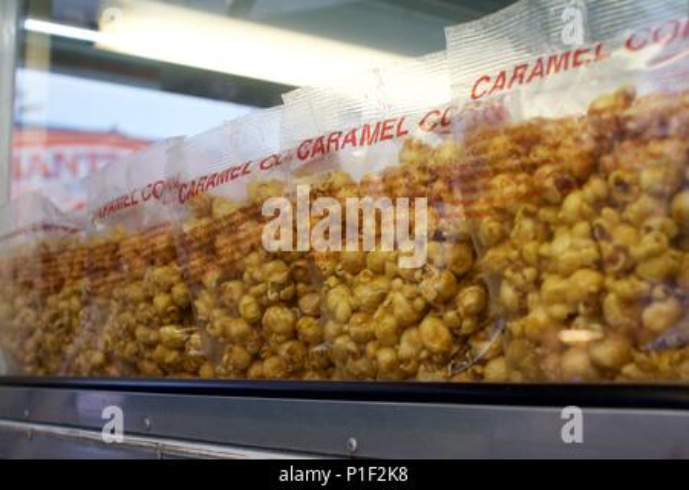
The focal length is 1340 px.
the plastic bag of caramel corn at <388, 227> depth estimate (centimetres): 116
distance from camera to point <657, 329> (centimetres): 101
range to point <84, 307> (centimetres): 149
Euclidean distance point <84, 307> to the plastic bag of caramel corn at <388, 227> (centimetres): 47
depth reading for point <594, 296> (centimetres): 103
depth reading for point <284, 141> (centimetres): 130
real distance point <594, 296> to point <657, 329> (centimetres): 5
